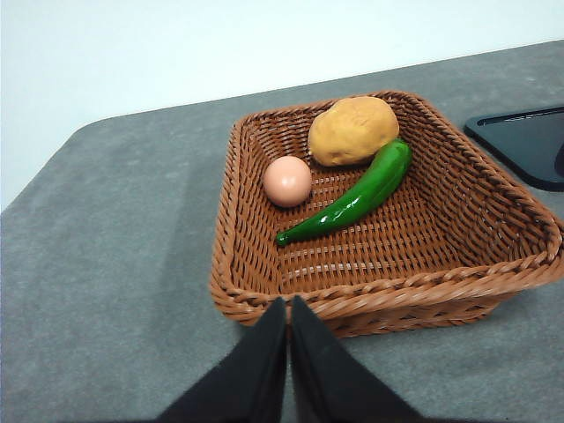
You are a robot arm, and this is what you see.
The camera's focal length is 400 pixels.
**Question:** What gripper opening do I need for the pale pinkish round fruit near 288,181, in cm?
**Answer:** The pale pinkish round fruit near 288,181: about 4.2 cm.

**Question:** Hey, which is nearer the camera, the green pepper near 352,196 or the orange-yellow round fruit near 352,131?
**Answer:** The green pepper is closer to the camera.

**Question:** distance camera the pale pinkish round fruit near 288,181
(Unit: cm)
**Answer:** Somewhere near 34.1 cm.

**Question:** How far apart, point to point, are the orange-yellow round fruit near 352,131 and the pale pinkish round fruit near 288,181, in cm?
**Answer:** Around 8.2 cm.

